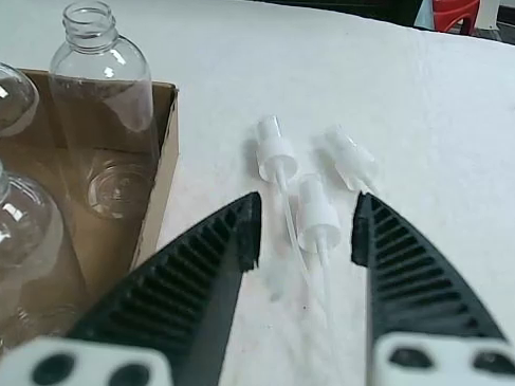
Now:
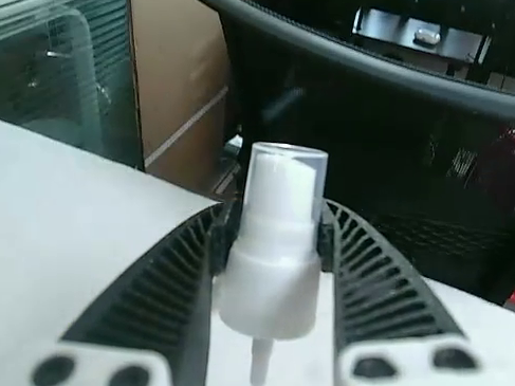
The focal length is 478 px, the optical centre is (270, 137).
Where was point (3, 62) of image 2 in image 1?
out of view
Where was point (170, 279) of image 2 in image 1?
on the gripper
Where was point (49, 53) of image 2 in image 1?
out of view
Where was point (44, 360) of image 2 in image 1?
on the gripper
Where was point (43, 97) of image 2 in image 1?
out of view
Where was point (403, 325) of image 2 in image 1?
on the gripper
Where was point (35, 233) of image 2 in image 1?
out of view
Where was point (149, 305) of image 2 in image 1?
on the gripper
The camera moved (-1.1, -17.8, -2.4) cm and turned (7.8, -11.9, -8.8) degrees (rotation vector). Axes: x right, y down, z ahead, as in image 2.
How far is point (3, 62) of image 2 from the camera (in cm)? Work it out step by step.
In image 1: out of view, so can't triangulate
Estimated depth: about 83.4 cm
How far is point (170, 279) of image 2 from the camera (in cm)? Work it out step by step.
In image 1: it moves with the camera, so can't triangulate
Estimated depth: about 10.0 cm
